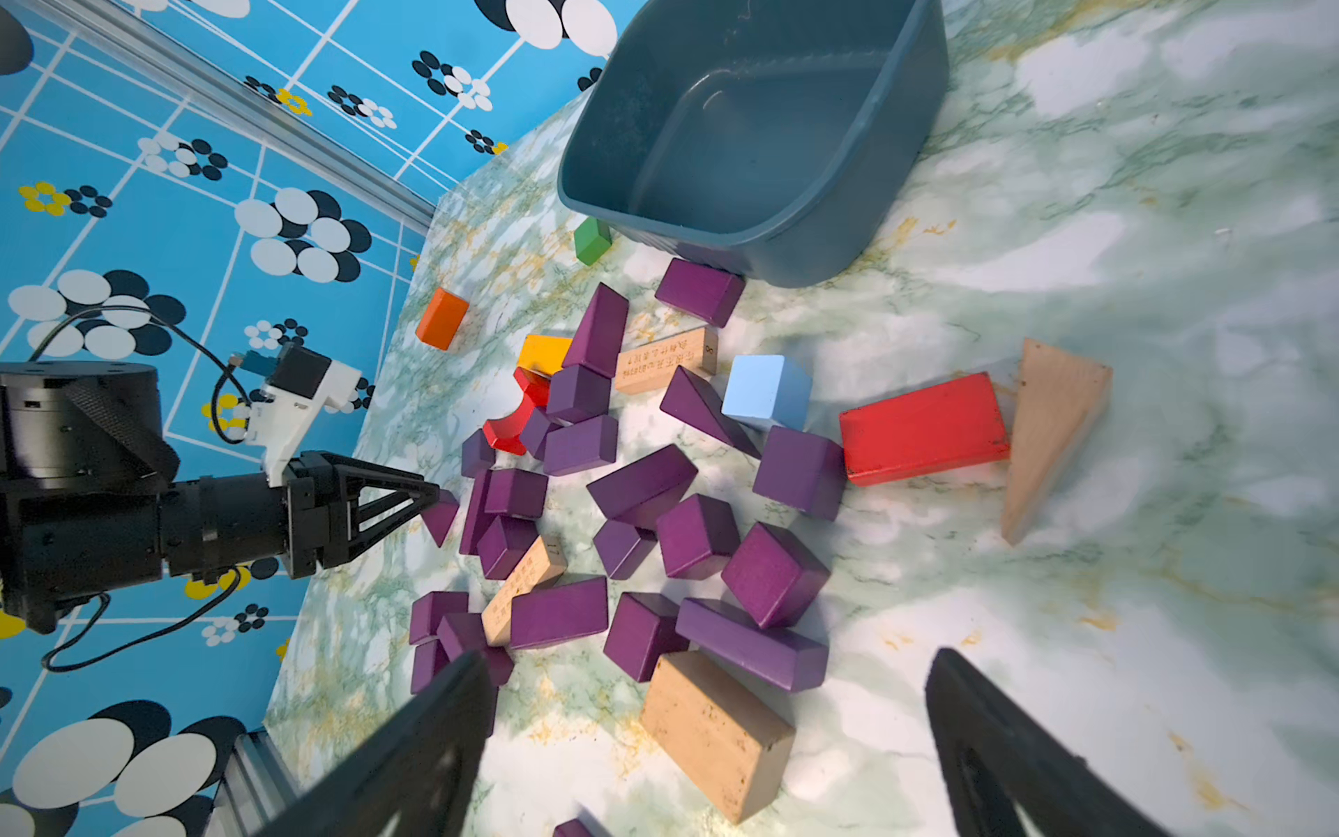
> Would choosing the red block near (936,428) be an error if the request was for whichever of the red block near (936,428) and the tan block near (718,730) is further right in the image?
no
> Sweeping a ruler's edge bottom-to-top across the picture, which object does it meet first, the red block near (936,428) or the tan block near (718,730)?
the tan block
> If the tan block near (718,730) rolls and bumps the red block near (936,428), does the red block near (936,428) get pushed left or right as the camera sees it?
right
